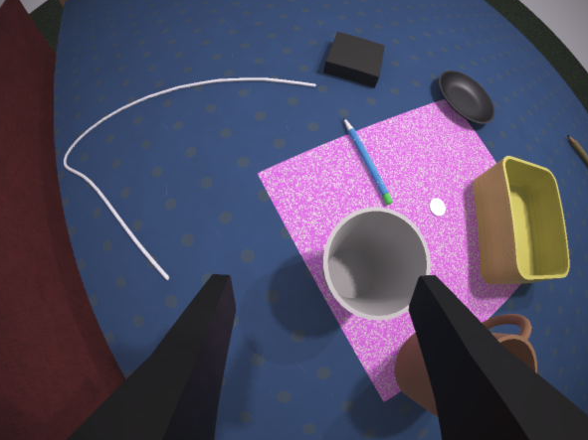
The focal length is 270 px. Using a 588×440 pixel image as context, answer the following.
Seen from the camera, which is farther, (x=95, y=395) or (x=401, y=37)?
(x=401, y=37)

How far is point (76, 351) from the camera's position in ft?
0.911

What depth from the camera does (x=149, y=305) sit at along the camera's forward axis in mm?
237

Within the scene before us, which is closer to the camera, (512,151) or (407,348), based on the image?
(407,348)

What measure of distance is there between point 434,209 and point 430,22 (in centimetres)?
40.7

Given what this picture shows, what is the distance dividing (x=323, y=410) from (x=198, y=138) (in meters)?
0.316

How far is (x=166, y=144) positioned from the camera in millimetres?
286

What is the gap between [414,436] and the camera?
0.207m

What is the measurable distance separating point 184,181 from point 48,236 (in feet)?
1.075

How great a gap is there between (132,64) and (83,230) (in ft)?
0.866

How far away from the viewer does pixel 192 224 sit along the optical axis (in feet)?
0.858

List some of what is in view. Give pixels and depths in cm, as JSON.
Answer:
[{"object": "bin", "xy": [530, 223], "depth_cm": 27.5}, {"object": "box", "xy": [354, 60], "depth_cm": 30.5}, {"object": "coin", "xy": [437, 207], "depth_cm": 27.5}, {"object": "bowl", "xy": [467, 96], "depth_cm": 32.7}, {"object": "cup", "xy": [375, 262], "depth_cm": 25.1}, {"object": "pen", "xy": [369, 164], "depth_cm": 27.9}]

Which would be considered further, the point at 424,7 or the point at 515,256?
the point at 424,7

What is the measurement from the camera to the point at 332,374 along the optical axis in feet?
0.745

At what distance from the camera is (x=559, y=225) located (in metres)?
0.223

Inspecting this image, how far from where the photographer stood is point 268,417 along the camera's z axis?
0.698ft

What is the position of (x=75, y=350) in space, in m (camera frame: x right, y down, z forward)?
(-0.321, 0.190, 0.277)

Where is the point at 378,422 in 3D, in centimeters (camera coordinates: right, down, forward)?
(8.3, 20.5, 21.3)
